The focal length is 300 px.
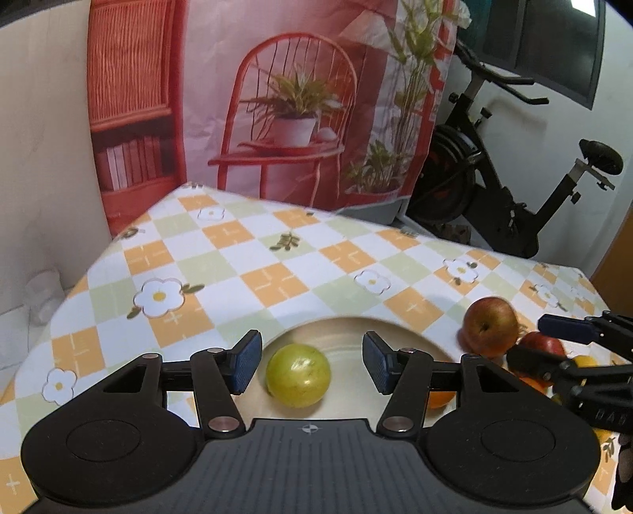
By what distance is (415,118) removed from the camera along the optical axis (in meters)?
1.022

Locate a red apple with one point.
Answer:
(544, 343)

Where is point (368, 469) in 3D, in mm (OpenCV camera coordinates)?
(11, 39, 47)

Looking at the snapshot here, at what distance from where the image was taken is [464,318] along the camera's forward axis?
27.8cm

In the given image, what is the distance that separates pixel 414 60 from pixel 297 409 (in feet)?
3.713

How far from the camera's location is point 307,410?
0.671 ft

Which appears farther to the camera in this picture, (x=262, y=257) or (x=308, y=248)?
(x=308, y=248)

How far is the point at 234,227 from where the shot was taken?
1.289 ft

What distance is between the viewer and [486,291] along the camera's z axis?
36.3 centimetres

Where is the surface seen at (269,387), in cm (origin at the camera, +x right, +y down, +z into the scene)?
(-2.9, 8.4, 19.3)

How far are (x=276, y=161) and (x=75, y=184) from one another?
0.650 meters

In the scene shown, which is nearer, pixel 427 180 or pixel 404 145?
pixel 404 145

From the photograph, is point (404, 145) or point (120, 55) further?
point (404, 145)

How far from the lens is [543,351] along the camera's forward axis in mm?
210

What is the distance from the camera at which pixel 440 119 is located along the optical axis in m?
1.175

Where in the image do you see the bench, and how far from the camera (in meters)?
(237, 253), 0.348 meters

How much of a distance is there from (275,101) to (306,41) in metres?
0.189

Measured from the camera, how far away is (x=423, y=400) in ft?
0.225

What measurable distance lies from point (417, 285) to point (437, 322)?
6.1cm

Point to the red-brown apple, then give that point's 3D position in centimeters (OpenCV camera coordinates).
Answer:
[489, 326], at (17.6, 5.9, 24.8)

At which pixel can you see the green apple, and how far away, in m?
(298,375), 0.188 m
